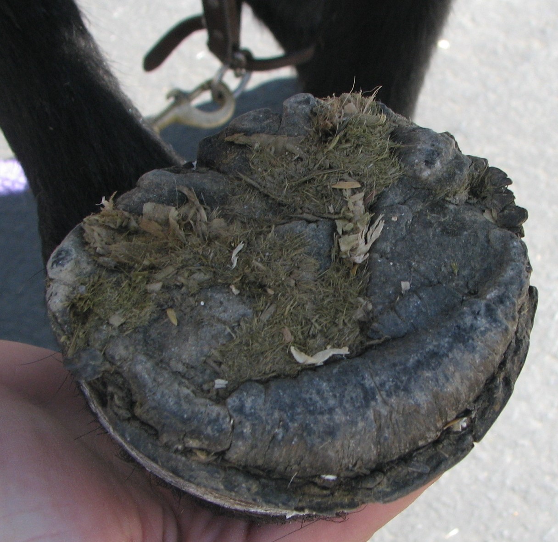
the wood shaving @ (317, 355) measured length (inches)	0.6
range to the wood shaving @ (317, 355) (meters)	0.260
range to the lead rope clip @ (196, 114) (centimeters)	44.4
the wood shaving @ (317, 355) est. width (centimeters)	0.4
